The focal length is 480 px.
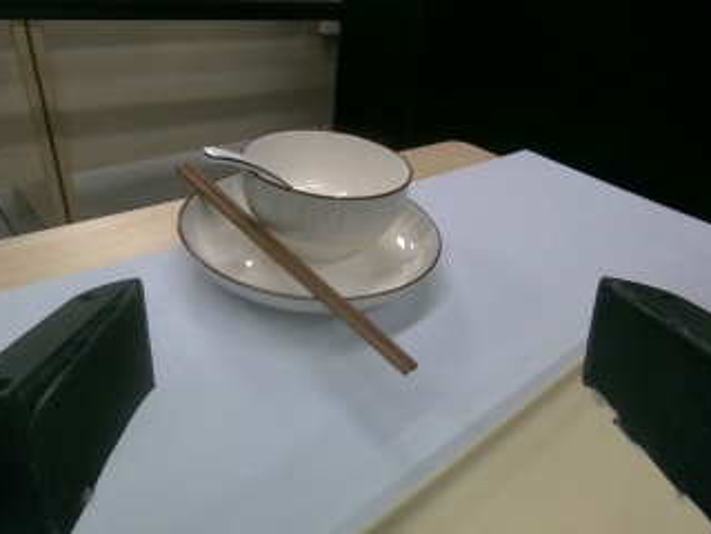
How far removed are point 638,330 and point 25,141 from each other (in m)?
1.581

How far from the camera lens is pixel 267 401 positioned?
24.3cm

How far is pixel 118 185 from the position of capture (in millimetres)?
1529

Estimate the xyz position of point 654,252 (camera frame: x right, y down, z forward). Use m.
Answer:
(0.257, -0.012, 0.435)

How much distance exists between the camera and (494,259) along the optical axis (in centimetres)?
39.1

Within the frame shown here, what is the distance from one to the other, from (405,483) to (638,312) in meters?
0.165

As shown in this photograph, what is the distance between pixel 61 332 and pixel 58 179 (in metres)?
1.595

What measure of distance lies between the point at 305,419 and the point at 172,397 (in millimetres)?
68

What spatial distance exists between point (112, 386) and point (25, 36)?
4.856 feet

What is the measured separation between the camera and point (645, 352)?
0.081 metres

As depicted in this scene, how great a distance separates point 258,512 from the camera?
19.6 centimetres

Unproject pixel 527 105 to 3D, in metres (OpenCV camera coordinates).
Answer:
(0.367, -0.346, 1.062)

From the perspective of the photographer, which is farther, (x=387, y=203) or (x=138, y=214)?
(x=138, y=214)

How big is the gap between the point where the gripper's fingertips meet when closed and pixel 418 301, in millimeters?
221

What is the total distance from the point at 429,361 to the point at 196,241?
0.551 ft

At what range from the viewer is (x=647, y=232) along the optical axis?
1.528 ft

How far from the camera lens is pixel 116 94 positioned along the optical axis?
1395 millimetres

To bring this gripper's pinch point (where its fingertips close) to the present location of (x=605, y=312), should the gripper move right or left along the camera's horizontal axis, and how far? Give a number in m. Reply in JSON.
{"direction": "right", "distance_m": 0.044}

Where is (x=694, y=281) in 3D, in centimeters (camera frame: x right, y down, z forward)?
(27.0, 1.2, 40.5)

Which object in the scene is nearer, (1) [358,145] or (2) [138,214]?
(1) [358,145]

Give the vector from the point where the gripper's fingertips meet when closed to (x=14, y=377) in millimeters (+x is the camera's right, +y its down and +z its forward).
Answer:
(-43, 6, -58)

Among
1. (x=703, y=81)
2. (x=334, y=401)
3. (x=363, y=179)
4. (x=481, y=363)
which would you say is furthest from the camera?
(x=703, y=81)

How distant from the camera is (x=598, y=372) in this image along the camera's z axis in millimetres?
92

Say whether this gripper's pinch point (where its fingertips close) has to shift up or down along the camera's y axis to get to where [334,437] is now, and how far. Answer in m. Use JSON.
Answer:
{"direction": "down", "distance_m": 0.075}

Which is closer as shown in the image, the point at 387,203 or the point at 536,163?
the point at 387,203

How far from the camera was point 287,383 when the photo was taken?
25.5cm

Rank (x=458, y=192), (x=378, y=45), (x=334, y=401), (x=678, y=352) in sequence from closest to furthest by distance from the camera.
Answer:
(x=678, y=352), (x=334, y=401), (x=458, y=192), (x=378, y=45)
